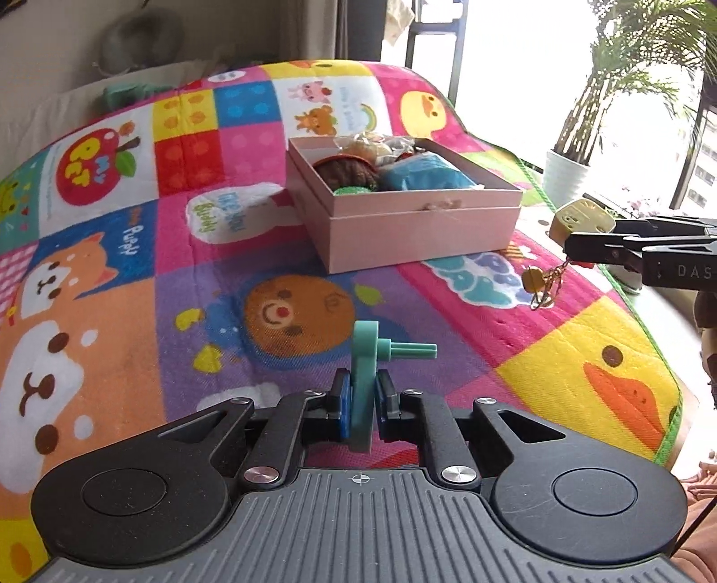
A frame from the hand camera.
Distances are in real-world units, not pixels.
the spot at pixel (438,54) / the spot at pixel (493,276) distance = 2970 mm
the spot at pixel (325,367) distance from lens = 200 mm
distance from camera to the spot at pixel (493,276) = 293 mm
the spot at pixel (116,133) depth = 351 mm
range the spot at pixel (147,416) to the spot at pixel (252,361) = 75 mm
